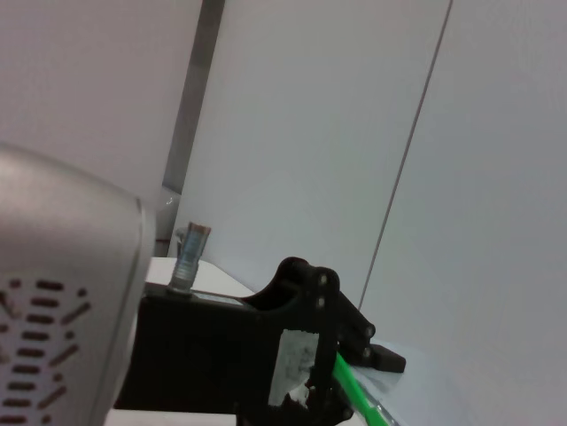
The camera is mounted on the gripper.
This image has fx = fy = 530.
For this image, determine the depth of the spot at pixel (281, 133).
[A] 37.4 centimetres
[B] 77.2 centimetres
[B] 77.2 centimetres

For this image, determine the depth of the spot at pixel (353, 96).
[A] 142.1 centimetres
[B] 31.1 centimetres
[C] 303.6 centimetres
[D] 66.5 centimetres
[D] 66.5 centimetres

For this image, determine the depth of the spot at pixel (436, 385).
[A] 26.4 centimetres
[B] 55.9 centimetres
[B] 55.9 centimetres

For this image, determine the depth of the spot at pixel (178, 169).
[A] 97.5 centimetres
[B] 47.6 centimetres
[A] 97.5 centimetres

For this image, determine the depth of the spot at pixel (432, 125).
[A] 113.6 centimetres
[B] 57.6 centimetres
[B] 57.6 centimetres

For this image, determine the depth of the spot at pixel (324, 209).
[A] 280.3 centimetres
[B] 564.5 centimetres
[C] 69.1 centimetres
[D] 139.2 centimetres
[C] 69.1 centimetres

